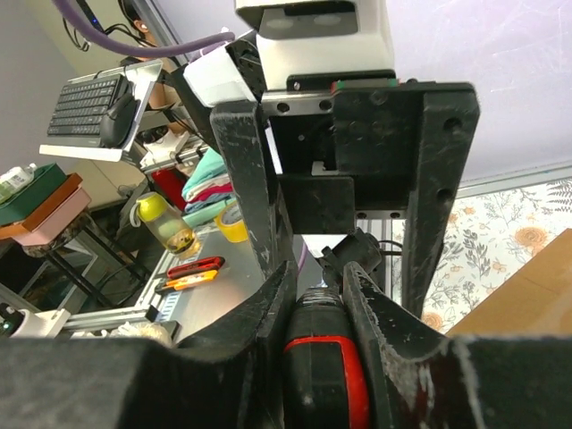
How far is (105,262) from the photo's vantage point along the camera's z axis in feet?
7.70

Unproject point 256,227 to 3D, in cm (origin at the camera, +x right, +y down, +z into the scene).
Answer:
(-1.3, 0.6, 18.8)

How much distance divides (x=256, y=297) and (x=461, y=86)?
0.395 feet

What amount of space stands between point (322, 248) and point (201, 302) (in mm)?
359

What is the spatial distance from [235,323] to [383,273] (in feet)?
2.00

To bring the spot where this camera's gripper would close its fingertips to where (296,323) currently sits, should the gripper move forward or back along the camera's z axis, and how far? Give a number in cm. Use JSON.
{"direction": "back", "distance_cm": 4.5}

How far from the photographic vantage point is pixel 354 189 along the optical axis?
206 millimetres

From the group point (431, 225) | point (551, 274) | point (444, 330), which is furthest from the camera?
point (444, 330)

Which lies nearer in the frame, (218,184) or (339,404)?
(339,404)

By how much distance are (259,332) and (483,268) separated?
59.4 cm

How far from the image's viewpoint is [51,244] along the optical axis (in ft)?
5.89

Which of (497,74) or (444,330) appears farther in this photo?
(497,74)

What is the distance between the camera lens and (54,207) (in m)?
1.79

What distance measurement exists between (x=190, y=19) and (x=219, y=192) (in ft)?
1.49

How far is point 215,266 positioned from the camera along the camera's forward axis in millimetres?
855

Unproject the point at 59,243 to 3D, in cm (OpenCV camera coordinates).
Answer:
(-100.8, 13.1, 181.9)

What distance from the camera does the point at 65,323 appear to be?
3.041 feet

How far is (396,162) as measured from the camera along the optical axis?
0.18 meters

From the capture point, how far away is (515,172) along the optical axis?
709 mm

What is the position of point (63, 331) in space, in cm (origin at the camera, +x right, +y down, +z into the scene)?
(-50.5, 26.7, 92.5)

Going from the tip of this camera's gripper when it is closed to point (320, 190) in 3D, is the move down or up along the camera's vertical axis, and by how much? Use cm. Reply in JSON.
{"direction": "up", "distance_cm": 3.3}

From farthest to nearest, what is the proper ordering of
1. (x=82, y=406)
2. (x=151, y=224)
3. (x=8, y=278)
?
1. (x=8, y=278)
2. (x=151, y=224)
3. (x=82, y=406)

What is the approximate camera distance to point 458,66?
646 mm

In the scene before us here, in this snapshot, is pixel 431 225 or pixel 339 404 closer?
pixel 339 404

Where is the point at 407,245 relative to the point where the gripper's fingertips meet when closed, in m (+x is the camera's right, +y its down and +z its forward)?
(0.043, -0.006, 0.027)

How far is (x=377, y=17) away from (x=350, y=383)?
0.14 meters

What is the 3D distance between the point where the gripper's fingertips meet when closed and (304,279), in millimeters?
595
